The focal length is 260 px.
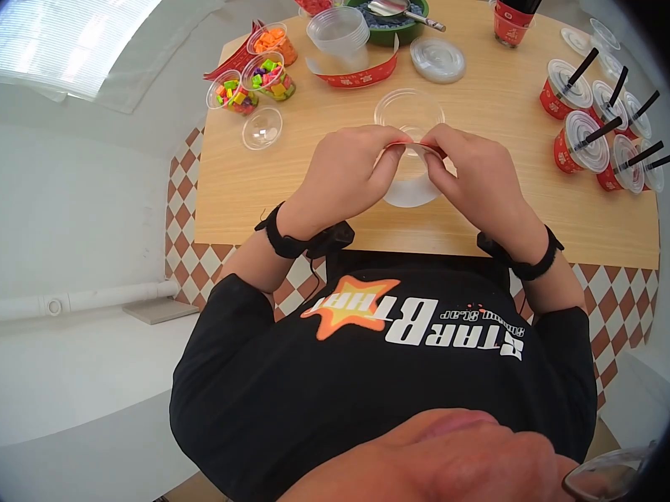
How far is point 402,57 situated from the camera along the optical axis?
37.5 cm

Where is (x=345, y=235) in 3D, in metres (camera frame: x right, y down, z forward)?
(0.012, -0.018, 0.295)

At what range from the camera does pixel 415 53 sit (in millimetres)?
345

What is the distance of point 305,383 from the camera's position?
19.3 centimetres

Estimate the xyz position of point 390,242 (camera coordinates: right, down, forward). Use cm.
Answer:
(9.1, -1.4, 41.4)

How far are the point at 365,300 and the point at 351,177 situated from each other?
0.407 ft

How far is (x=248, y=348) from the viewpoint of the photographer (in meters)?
0.221

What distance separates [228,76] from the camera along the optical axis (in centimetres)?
41.4

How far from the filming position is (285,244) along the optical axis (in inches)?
10.59

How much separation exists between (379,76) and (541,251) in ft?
1.220

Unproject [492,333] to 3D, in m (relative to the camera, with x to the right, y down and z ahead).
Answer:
(0.151, 0.076, 0.201)

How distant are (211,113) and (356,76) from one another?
0.374 meters

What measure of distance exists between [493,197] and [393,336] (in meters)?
0.156

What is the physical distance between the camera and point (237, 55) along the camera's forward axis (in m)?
0.440

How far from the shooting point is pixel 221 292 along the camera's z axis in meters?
0.315

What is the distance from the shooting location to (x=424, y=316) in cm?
24.3
